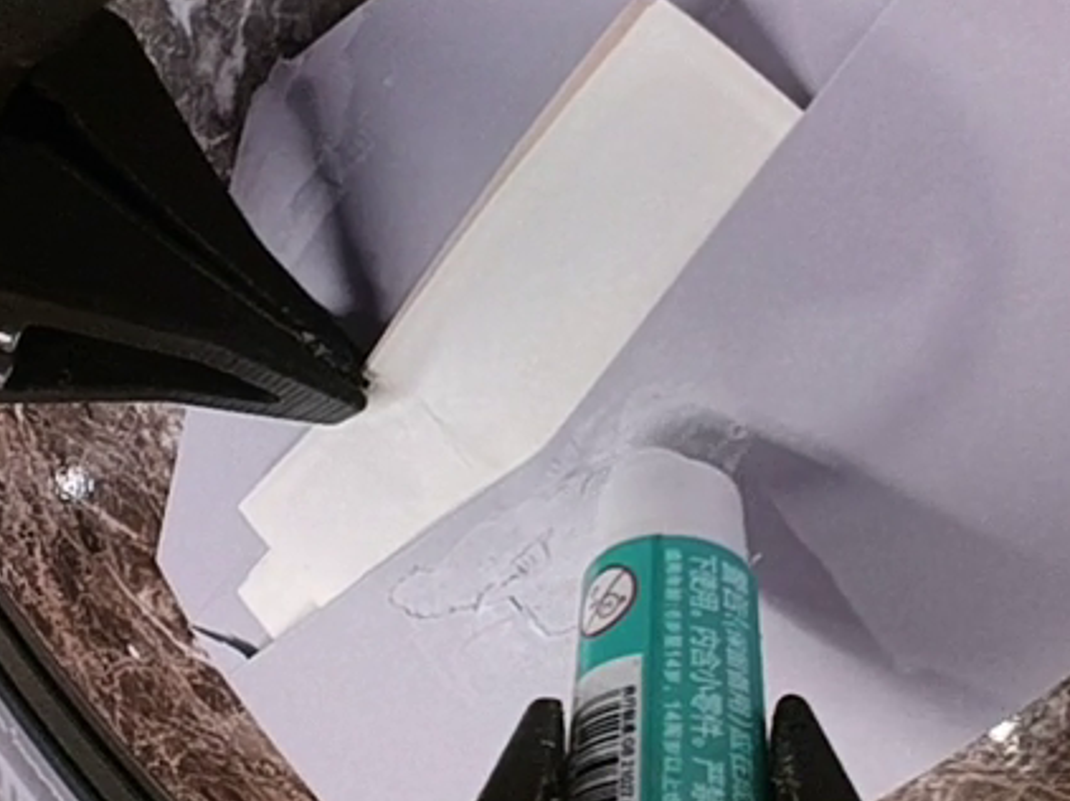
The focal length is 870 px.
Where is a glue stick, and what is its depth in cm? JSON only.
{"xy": [668, 736], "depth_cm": 8.1}
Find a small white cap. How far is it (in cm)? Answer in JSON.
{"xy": [663, 493], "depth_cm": 11.3}
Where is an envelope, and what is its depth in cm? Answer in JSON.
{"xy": [1018, 343], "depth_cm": 11.5}
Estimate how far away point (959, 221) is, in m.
0.116
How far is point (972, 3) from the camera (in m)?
0.113
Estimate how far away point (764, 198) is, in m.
0.124
